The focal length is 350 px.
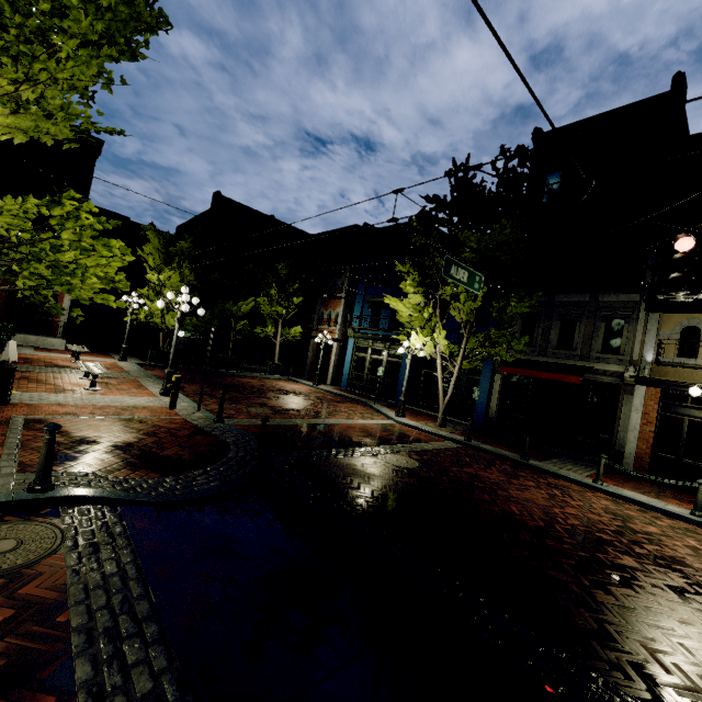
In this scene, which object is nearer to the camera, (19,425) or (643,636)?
(643,636)

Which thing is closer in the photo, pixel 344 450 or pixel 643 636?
pixel 643 636

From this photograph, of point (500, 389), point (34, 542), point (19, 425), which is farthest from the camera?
point (500, 389)

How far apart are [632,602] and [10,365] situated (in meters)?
11.8

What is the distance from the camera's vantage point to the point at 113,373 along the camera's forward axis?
1425 centimetres

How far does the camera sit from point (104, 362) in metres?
17.1

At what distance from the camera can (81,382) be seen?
1162cm

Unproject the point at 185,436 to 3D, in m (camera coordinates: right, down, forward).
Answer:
(-3.76, 1.94, 7.99)

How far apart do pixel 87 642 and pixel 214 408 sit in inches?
366

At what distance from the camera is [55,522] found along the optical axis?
413cm

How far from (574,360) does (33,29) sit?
664 inches

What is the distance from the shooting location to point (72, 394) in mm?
9727

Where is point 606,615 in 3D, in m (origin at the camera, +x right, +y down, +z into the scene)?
(3.03, 3.15, 4.17)

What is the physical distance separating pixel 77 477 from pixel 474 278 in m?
8.51

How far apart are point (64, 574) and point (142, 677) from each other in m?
1.53

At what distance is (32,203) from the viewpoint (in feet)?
13.6

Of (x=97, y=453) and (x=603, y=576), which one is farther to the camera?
(x=97, y=453)

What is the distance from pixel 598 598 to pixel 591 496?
548 centimetres

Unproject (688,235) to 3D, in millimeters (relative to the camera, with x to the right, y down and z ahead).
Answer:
(4951, -1699, 5152)

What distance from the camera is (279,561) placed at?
412 centimetres

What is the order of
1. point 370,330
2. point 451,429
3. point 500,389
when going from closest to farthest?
1. point 451,429
2. point 500,389
3. point 370,330

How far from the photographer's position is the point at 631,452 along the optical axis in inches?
494

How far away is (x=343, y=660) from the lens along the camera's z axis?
2934 mm
